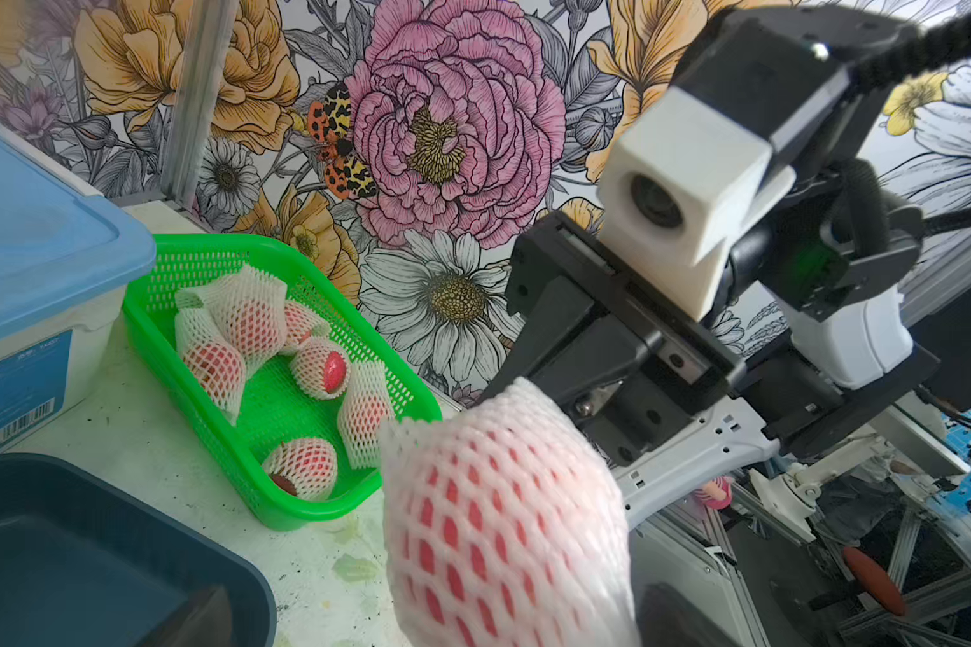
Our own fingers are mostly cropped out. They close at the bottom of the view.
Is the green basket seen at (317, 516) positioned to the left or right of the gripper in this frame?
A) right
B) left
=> B
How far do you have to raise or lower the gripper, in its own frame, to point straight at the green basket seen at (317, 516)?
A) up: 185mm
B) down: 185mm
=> B
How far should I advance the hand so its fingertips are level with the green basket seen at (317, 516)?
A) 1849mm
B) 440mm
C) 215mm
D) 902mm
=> C
